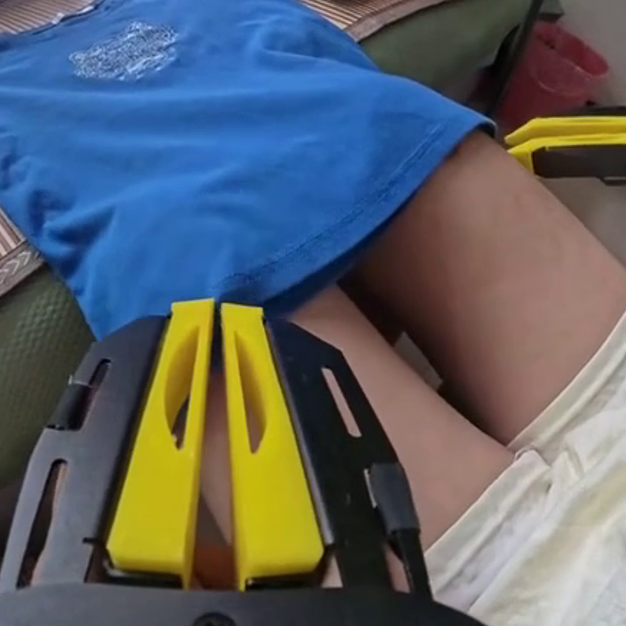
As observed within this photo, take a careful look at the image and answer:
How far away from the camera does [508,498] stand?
0.880 ft

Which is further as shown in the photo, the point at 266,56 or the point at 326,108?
the point at 266,56

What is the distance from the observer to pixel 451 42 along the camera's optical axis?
2.331 ft

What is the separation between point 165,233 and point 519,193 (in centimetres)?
30.3

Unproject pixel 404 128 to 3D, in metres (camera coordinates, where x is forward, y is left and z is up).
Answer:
(0.342, -0.086, 0.162)

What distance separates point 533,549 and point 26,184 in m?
0.583

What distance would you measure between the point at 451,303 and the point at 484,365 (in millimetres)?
62

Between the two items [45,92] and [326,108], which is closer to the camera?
[326,108]

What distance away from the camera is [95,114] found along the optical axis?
43.7cm

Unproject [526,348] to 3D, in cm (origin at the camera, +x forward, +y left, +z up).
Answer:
(32.2, -18.0, -2.7)

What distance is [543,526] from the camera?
8.98 inches

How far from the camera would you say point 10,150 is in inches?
15.46

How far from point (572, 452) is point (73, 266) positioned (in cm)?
47.4

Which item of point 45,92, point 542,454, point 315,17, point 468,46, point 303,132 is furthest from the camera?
point 468,46

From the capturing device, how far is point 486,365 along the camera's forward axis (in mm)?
346

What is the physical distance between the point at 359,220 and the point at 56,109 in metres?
0.440

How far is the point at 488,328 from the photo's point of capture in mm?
335

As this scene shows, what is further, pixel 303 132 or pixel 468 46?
pixel 468 46

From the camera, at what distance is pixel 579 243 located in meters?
0.320

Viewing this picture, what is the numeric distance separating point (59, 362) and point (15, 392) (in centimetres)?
6.0

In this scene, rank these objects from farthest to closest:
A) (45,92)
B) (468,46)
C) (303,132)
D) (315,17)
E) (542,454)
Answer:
1. (468,46)
2. (315,17)
3. (45,92)
4. (303,132)
5. (542,454)

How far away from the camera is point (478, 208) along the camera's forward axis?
32.5cm

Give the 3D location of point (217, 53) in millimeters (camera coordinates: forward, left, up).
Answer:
(490, 116, 363)
